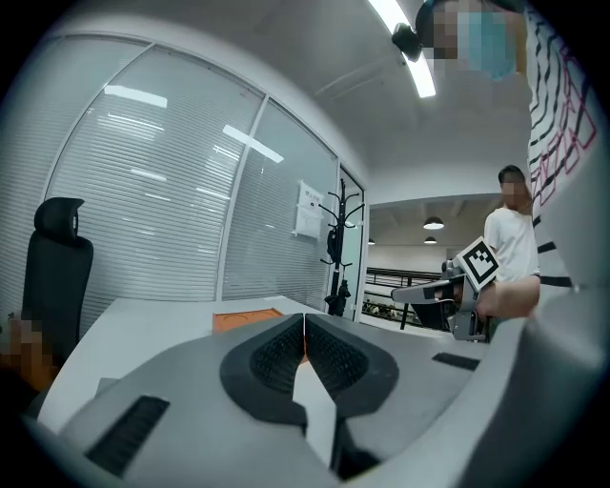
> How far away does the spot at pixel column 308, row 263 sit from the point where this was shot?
About 51.3 inches.
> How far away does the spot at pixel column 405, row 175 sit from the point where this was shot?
About 81.0 inches.
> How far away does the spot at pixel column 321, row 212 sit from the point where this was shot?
About 56.3 inches.
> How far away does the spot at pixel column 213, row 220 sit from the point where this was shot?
About 28.9 inches.
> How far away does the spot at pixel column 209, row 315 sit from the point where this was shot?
About 21.6 inches.
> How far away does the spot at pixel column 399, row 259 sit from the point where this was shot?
About 157.4 inches.
